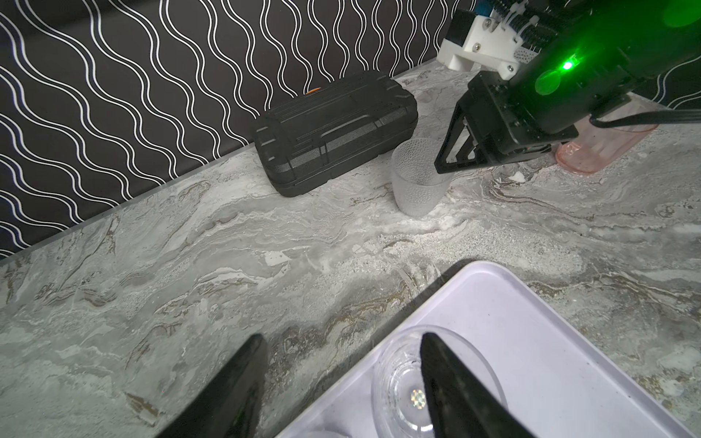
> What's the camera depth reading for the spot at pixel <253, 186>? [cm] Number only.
39.6
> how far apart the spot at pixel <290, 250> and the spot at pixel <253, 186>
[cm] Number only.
13.1
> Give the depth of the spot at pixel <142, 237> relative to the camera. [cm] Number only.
36.4
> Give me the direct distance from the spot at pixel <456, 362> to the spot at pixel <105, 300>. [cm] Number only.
42.6
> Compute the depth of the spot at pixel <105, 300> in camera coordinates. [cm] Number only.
31.6
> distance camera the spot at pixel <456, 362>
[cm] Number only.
7.4
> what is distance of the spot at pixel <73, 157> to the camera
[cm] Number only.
36.7
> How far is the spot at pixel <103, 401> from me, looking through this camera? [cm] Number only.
25.5
